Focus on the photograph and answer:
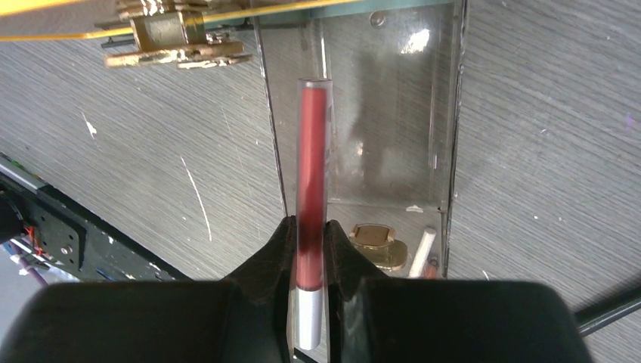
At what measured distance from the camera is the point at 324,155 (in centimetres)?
12.7

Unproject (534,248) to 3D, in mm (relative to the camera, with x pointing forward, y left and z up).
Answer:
(194, -131, -38)

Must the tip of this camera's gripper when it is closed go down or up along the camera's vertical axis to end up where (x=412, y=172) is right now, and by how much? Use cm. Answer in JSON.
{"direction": "up", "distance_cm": 2.6}

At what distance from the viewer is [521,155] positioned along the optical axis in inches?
6.92

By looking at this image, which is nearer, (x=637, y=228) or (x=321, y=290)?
(x=321, y=290)

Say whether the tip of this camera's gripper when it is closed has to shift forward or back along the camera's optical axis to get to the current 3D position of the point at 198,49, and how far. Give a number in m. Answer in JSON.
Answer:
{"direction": "back", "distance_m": 0.063}

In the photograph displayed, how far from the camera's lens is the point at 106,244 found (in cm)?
35.1

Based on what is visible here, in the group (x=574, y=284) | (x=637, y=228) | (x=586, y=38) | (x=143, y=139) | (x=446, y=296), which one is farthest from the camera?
(x=143, y=139)

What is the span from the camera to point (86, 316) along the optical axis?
3.2cm

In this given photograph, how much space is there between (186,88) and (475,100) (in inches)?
7.47

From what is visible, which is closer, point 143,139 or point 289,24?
point 289,24

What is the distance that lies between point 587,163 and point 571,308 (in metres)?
0.096

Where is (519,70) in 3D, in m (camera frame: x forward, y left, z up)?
(0.161, -0.101, 0.057)

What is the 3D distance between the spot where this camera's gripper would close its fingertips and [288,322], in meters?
0.067

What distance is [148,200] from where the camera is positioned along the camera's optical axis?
29.9 cm

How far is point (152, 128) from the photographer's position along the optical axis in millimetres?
261

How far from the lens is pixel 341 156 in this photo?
0.699ft

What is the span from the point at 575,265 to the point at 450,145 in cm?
10.3

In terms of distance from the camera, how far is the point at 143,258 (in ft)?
1.107

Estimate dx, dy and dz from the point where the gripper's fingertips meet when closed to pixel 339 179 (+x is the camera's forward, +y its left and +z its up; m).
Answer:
(0.071, -0.019, 0.022)

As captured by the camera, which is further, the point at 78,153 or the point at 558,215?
the point at 78,153

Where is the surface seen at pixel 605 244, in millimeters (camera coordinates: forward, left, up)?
(180, -161, -33)

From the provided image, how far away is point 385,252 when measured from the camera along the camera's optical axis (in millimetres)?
177

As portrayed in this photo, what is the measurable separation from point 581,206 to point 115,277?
432 millimetres

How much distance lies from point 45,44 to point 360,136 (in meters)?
0.269

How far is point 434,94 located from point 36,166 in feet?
1.292

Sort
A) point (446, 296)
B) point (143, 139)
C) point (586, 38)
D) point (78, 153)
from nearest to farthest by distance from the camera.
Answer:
point (446, 296) → point (586, 38) → point (143, 139) → point (78, 153)
